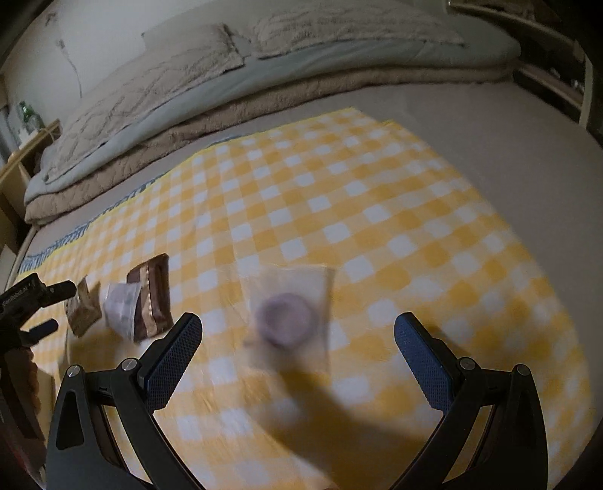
- lens-to-spot at 224,280 distance: 7.3 inches
- range to the spot at 174,366: 3.0 inches
- camera range to the spot at 159,151: 17.3 inches
- the spot at 423,308 distance from lens: 5.4 inches
